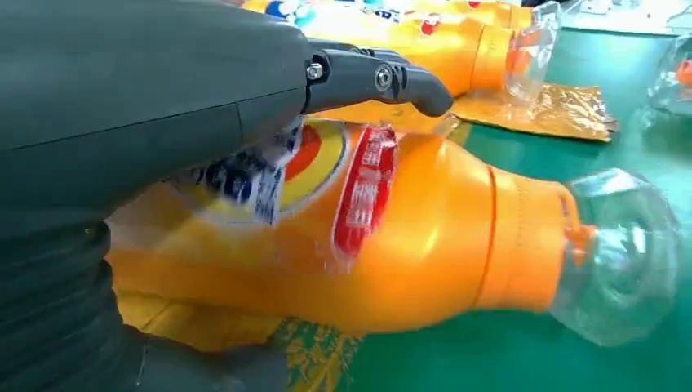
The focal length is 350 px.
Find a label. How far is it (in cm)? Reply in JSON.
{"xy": [370, 171], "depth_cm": 11.9}
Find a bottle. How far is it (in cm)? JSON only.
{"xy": [352, 228], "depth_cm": 11.7}
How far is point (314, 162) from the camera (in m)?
0.119
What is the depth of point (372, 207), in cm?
11.7
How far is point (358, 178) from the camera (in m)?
0.118
